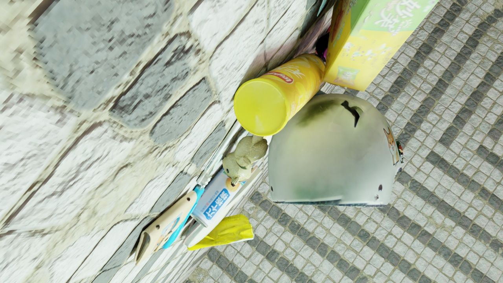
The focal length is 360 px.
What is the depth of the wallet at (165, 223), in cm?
54.7
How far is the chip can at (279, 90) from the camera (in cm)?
51.4
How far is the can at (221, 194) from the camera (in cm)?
68.8
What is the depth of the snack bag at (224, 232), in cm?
92.4
